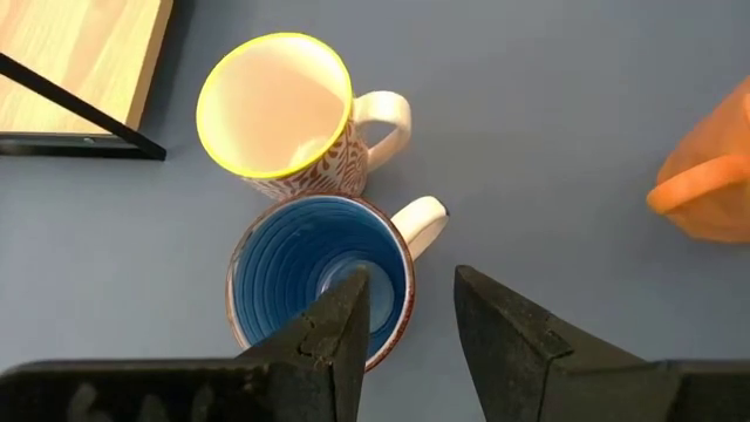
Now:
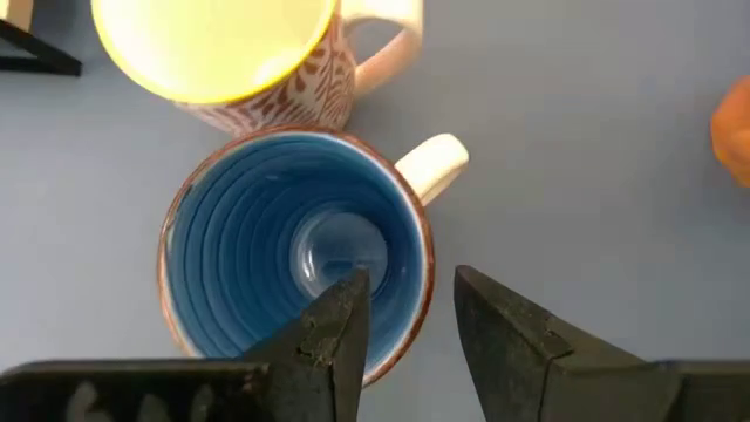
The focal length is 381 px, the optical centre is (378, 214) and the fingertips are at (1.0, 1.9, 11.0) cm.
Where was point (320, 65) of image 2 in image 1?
[339, 151]
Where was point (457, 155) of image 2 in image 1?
[436, 209]
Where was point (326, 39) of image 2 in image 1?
[344, 134]
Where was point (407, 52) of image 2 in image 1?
[400, 141]
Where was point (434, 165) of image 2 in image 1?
[417, 217]
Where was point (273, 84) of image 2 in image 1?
[307, 165]
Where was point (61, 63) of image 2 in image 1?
[153, 152]
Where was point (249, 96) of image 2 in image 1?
[291, 173]
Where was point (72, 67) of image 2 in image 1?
[159, 154]
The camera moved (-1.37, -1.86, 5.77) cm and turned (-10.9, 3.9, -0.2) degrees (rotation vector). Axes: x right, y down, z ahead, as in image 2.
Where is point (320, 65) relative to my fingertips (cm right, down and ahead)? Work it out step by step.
Same point in image 1: (339, 151)
Lens distortion: small
Corrected for the turn = (339, 151) rotated by (10.9, -3.9, 0.2) degrees = (310, 72)
Disparity in x = 310 - 320 = -10 px
Pixels from centre = 310 - 378 = -68 px
Depth = (focal length * move right - pixels from centre * move ahead) / disparity = (381 * (-1.37) - (-68) * 5.77) / (-10) = (-521.97 - (-392.36)) / (-10) = -129.61 / (-10) = 13.0 cm
Right of the camera = (x - centre x) * depth / focal length = (320 - 378) * 13.0 / 381 = -2.0 cm
Down from the camera = (y - centre y) * depth / focal length = (65 - 214) * 13.0 / 381 = -5.1 cm
Offset = (right, down, depth) - fingertips = (-2.0, -5.1, 13.0) - (1.0, 1.9, 11.0) = (-3.0, -7.0, 2.0) cm
If I closed now, would that point be between the fingertips? no
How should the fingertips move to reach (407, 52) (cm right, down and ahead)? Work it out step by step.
Same point in image 1: (400, 141)
Lens distortion: small
Corrected for the turn = (400, 141) rotated by (10.9, -3.9, 0.2) degrees = (375, 62)
Disparity in x = 375 - 407 = -32 px
Pixels from centre = 375 - 378 = -3 px
Depth = (focal length * move right - pixels from centre * move ahead) / disparity = (381 * (-1.37) - (-3) * 5.77) / (-32) = (-521.97 - (-17.31)) / (-32) = -504.66 / (-32) = 15.8 cm
Right of the camera = (x - centre x) * depth / focal length = (407 - 378) * 15.8 / 381 = 1.2 cm
Down from the camera = (y - centre y) * depth / focal length = (52 - 214) * 15.8 / 381 = -6.7 cm
Offset = (right, down, depth) - fingertips = (1.2, -6.7, 15.8) - (1.0, 1.9, 11.0) = (0.2, -8.6, 4.8) cm
If I closed now, would that point be between the fingertips? no
